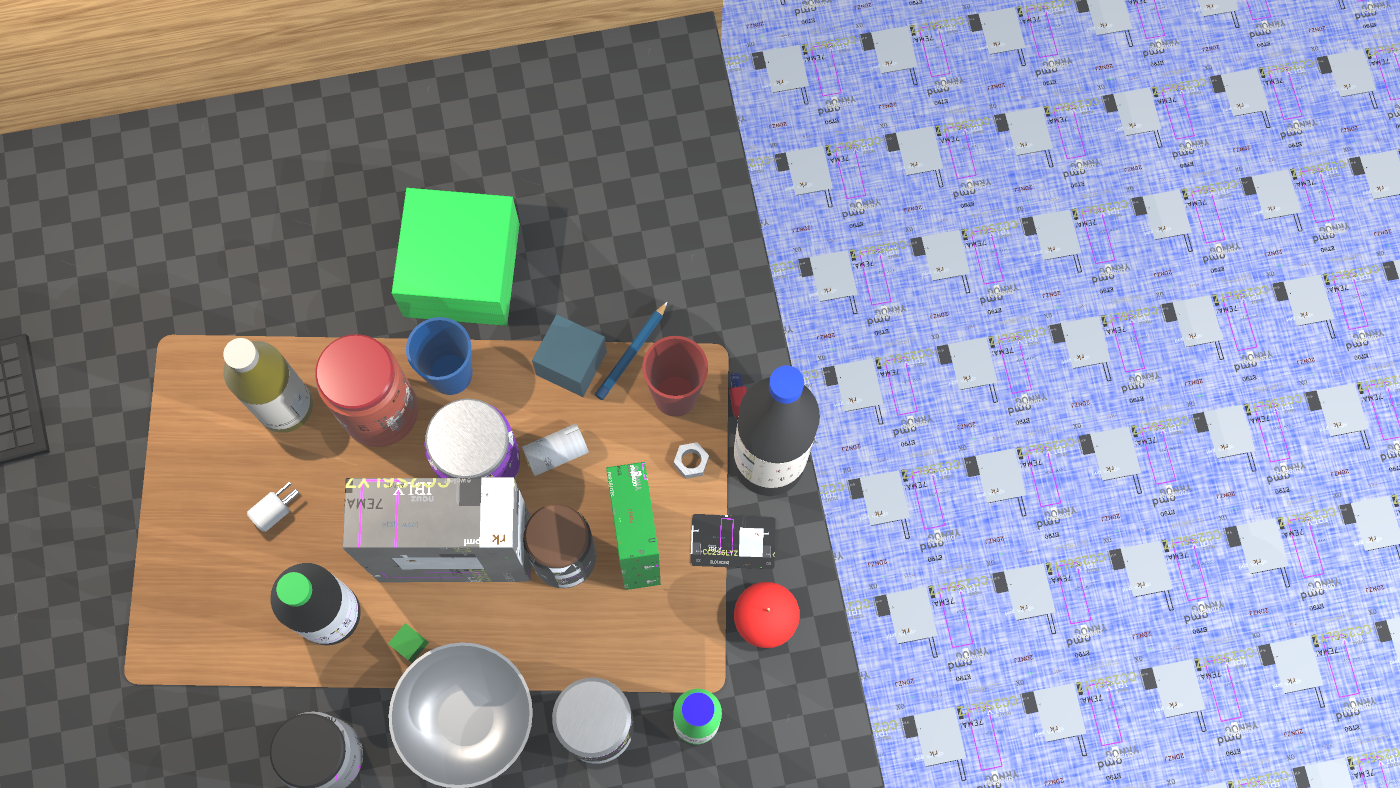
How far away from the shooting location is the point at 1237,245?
8.368 feet

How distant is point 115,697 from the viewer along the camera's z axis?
1.696 meters

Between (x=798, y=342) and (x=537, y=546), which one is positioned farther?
(x=798, y=342)

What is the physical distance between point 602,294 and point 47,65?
0.613 meters

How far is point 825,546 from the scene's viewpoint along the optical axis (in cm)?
174.6

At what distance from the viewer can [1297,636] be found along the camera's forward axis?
7.861 feet

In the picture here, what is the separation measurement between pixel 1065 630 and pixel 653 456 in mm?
886

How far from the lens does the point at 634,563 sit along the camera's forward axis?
5.196 ft

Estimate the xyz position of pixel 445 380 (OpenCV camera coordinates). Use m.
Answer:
(-0.254, -0.013, 1.697)

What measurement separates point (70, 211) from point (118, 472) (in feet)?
0.979

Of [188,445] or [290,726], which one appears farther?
[188,445]

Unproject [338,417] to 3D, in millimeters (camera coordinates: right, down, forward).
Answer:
(-355, 23, 1667)

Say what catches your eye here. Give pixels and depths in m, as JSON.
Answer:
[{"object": "pencil", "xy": [630, 353], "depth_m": 1.785}]

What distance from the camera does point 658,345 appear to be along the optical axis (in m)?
1.690

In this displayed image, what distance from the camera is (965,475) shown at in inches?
96.52

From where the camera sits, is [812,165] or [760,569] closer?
[760,569]

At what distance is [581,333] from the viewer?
5.716 feet

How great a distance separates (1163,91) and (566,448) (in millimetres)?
1331
